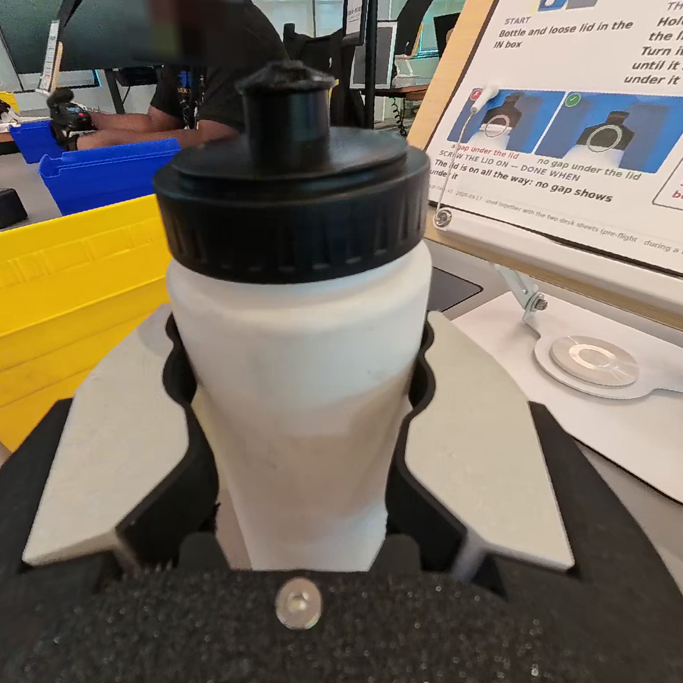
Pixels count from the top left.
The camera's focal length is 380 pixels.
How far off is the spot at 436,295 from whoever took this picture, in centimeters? Approximately 44.4 cm
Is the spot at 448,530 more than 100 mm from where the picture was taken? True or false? False
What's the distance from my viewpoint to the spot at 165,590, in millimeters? Approximately 48 mm
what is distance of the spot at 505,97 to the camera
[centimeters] Approximately 26.2 cm
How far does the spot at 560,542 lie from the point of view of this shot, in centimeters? Approximately 6.4 cm
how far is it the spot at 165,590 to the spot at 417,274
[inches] Approximately 3.0 in
